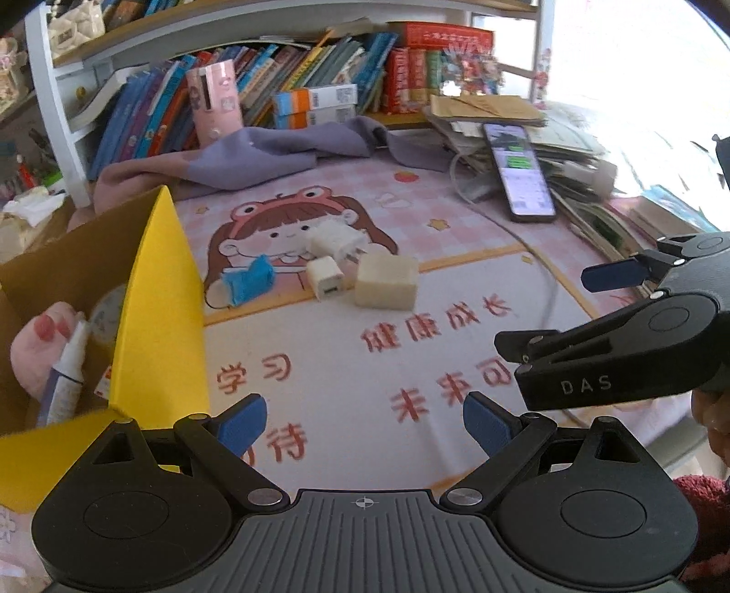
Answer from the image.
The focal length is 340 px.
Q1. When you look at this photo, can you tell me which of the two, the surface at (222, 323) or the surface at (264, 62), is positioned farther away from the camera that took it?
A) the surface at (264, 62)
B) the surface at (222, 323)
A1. A

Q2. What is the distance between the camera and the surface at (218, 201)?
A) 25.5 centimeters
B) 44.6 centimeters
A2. B

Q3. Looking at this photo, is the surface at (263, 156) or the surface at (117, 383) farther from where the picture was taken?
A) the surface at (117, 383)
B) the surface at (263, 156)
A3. B

